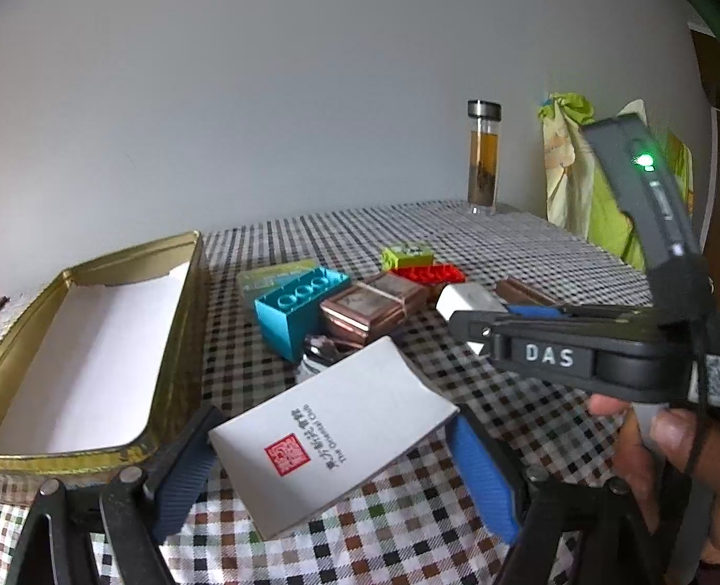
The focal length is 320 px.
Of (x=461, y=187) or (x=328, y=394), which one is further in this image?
(x=461, y=187)

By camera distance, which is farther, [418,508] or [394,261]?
[394,261]

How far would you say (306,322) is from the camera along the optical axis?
201 millimetres

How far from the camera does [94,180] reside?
363 mm

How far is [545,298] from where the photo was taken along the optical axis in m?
0.26

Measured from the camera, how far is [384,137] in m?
0.52

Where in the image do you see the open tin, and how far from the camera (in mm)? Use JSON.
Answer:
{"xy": [67, 358], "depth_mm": 187}

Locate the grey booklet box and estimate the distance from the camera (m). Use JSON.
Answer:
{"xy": [338, 430], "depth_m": 0.094}

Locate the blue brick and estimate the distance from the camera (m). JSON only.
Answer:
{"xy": [299, 306], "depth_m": 0.196}

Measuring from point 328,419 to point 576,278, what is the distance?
1.228 ft

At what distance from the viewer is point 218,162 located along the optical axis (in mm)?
442

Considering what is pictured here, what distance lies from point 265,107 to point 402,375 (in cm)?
48.2

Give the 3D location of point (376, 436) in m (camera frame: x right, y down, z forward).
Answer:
(0.006, 0.045, 0.093)

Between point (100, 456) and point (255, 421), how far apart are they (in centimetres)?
7.1

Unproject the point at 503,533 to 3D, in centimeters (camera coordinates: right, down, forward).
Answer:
(4.0, 6.2, 6.0)

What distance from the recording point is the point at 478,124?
48.7 cm

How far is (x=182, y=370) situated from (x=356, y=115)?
1.602 feet

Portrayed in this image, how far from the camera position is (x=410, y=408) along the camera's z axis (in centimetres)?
10.1

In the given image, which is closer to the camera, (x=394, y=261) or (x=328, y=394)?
(x=328, y=394)

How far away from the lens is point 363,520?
0.377 feet
